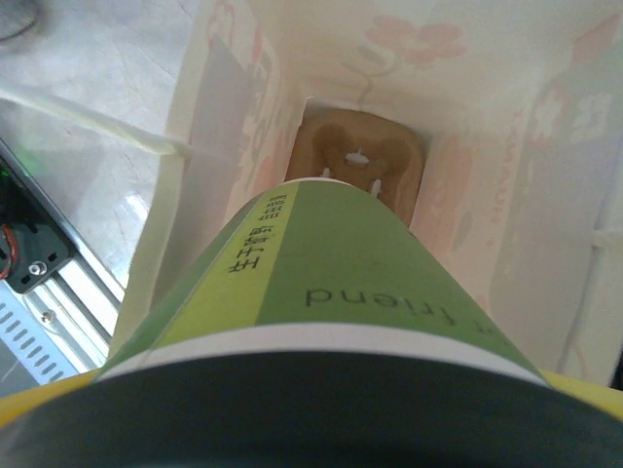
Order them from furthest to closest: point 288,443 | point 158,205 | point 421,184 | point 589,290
point 421,184, point 158,205, point 589,290, point 288,443

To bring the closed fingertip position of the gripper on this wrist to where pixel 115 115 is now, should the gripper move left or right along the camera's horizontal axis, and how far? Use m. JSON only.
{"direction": "left", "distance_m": 0.180}

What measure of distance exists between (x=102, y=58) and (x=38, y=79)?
64mm

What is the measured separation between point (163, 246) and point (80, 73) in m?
0.303

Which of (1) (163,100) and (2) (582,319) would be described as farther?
(1) (163,100)

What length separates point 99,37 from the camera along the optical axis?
34.9 centimetres

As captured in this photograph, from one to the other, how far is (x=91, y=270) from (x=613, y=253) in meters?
0.394

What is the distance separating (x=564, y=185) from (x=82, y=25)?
40.6cm

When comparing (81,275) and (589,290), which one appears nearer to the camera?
(589,290)

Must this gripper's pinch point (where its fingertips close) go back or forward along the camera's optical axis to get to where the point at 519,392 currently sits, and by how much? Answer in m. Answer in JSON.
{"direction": "back", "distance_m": 0.044}

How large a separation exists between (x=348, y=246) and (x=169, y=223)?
93 mm

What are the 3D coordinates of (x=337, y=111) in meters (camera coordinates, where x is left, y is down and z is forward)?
(-0.026, -0.104, 0.323)

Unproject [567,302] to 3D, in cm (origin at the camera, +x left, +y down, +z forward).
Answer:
(-8.5, 2.2, 12.4)

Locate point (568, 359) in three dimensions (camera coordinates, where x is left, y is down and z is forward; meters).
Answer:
(-0.083, 0.039, 0.119)

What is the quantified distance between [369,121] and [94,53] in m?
0.260

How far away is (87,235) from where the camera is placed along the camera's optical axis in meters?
0.364

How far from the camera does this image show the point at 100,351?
1.220 feet

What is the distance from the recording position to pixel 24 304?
14.61 inches

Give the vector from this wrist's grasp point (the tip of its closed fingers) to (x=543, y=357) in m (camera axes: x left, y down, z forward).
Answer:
(-0.080, 0.007, 0.038)

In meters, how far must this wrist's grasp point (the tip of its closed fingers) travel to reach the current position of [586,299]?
0.089

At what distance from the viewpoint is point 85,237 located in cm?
36.4

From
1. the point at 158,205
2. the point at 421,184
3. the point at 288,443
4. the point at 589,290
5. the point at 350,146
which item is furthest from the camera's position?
the point at 350,146

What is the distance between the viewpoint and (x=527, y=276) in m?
0.148

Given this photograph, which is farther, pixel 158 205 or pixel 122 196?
pixel 122 196

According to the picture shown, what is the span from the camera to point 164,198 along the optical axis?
0.144 m

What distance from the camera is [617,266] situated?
0.109 meters

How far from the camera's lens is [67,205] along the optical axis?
36.2 centimetres
